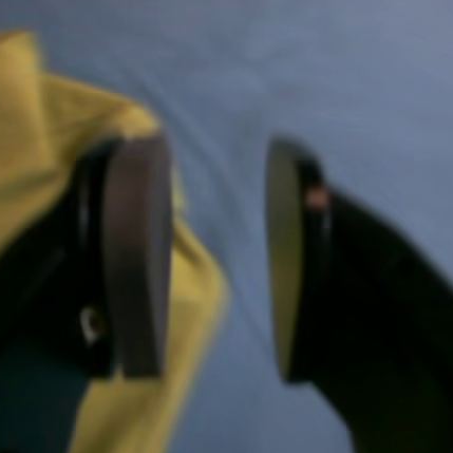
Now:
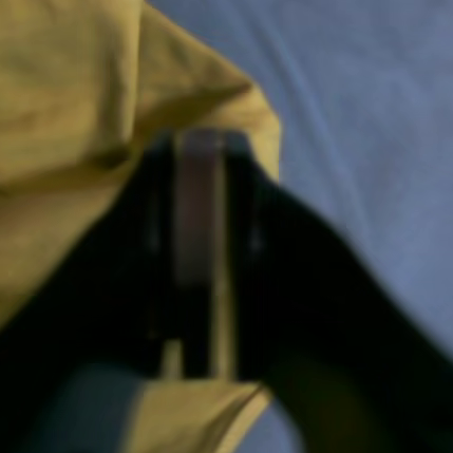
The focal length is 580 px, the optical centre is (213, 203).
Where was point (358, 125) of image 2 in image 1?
[216, 113]
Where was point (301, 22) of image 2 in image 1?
[157, 54]
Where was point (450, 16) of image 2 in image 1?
[272, 18]
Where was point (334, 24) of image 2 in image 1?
[182, 48]
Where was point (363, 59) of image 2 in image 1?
[210, 66]
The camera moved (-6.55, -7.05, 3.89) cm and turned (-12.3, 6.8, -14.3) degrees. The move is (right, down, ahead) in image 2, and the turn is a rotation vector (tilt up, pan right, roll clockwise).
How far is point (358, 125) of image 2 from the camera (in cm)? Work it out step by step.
Match in image 1: (216, 113)
Lens distortion: small
With the camera's turn undone = (216, 113) rotated by (12.3, -6.8, 14.3) degrees = (185, -26)
Disparity in x = 185 - 358 = -173 px
Pixels from centre = 185 - 213 = -28 px
Depth = (focal length · move right - pixels from centre · move ahead) / disparity = (580 · (-6.55) - (-28) · 3.89) / (-173) = (-3799 - (-108.92)) / (-173) = -3690.08 / (-173) = 21.3 cm
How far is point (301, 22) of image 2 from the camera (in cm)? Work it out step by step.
Match in image 1: (157, 54)
Lens distortion: small
With the camera's turn undone = (157, 54) rotated by (12.3, -6.8, 14.3) degrees = (138, -111)
Disparity in x = 138 - 301 = -163 px
Pixels from centre = 138 - 213 = -75 px
Depth = (focal length · move right - pixels from centre · move ahead) / disparity = (580 · (-6.55) - (-75) · 3.89) / (-163) = (-3799 - (-291.75)) / (-163) = -3507.25 / (-163) = 21.5 cm
